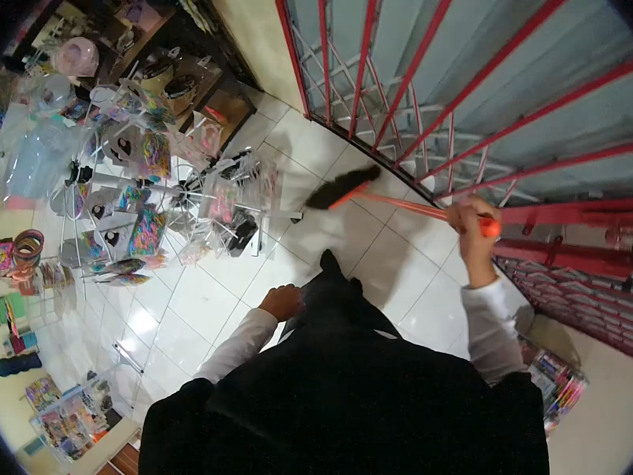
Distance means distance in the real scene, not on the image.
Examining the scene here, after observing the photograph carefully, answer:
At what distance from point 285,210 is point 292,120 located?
0.503 meters

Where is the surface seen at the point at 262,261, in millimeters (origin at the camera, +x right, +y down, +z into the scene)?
(-286, 125, 1260)

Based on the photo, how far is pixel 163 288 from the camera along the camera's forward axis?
1.315m

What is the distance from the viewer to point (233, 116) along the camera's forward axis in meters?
1.180

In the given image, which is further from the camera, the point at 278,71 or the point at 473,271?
the point at 278,71

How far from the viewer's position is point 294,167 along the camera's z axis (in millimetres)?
1237

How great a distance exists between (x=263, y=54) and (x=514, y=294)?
1885 millimetres

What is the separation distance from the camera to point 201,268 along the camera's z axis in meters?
1.263

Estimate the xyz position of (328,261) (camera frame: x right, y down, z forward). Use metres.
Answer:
(0.061, 0.123, 1.242)

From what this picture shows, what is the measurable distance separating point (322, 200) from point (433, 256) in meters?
0.662

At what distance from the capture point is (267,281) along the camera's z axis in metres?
1.259

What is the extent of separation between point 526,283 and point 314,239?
4.301ft

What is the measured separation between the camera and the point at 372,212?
1190mm

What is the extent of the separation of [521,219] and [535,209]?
77mm

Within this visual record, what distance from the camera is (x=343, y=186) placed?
1196 millimetres

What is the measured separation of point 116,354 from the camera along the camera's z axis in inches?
52.40

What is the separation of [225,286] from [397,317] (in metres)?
0.953

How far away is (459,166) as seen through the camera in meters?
0.917

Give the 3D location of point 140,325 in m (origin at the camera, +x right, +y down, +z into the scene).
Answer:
(-1.306, 0.630, 1.365)
